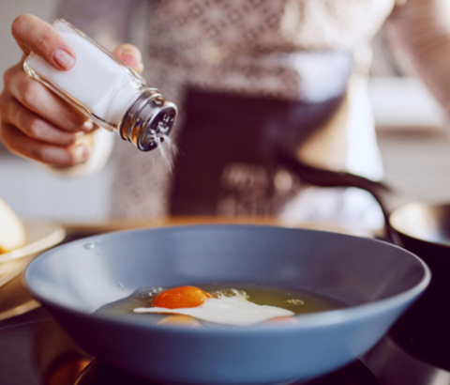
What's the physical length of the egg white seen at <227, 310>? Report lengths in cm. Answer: Measured end to end, the egg white seen at <227, 310> is approximately 10.5 centimetres.
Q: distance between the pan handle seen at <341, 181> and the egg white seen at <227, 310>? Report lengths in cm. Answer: The straight-line distance between the pan handle seen at <341, 181> and the egg white seen at <227, 310> is 23.5 centimetres.
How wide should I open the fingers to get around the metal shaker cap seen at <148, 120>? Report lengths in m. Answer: The real-world width of the metal shaker cap seen at <148, 120> is close to 0.038 metres.
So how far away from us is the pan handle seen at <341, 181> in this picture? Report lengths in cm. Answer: The pan handle seen at <341, 181> sits 68.6 centimetres from the camera.
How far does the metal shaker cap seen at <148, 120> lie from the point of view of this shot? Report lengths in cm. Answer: From the viewpoint of this photo, the metal shaker cap seen at <148, 120> is 51.4 centimetres away.
